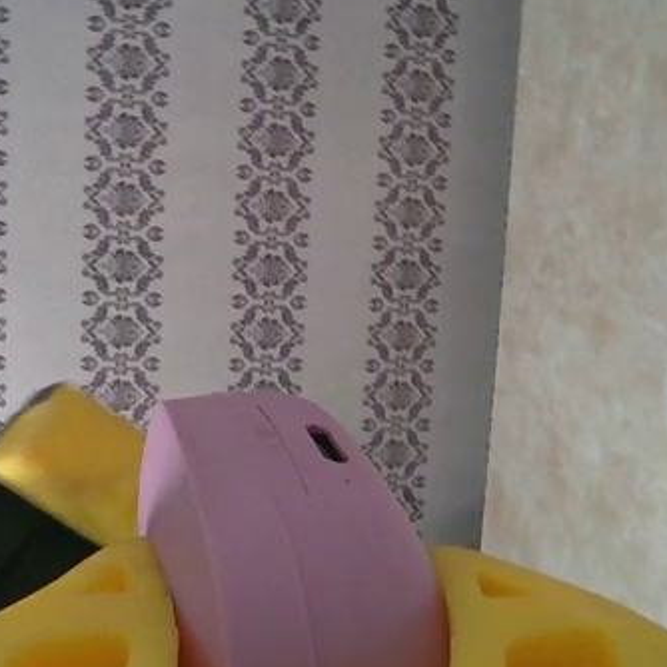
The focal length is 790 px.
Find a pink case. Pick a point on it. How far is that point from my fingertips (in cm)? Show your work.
Where the fingertips would meet: at (313, 592), depth ~ 9.3 cm
Pink case: at (310, 606), depth ~ 7.4 cm
Forward = object depth - fingertip depth = 7.4 - 9.3 = -1.9 cm
Right of the fingertips ~ 0.0 cm
Down from the fingertips ~ -0.6 cm
Total distance = sqrt(forward**2 + right**2 + down**2) = sqrt((-1.9)**2 + 0.0**2 + (-0.6)**2) = 2.0 cm
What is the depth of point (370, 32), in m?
0.733
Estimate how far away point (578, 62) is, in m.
0.595
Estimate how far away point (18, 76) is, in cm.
67.3
